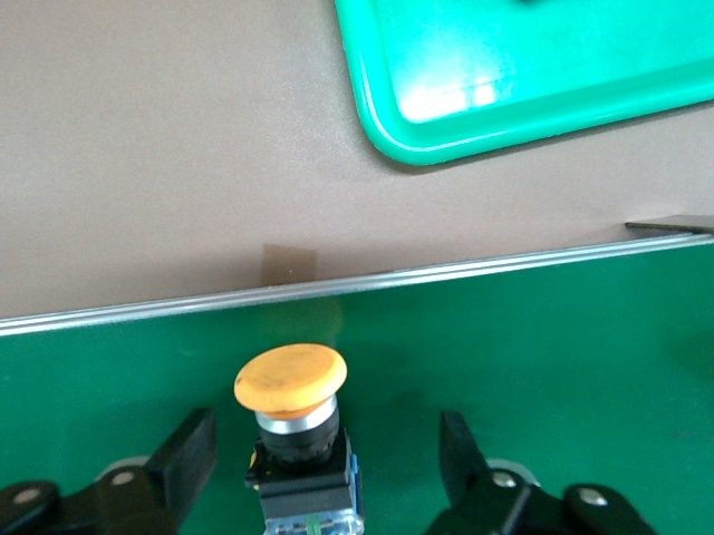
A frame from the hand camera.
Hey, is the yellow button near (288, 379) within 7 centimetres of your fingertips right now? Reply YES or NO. YES
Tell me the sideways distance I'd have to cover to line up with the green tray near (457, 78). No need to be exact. Close to 6 centimetres to the right.
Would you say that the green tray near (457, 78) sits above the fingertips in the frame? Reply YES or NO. YES.
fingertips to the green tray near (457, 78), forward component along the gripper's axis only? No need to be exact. Roughly 7 centimetres ahead of the tips.
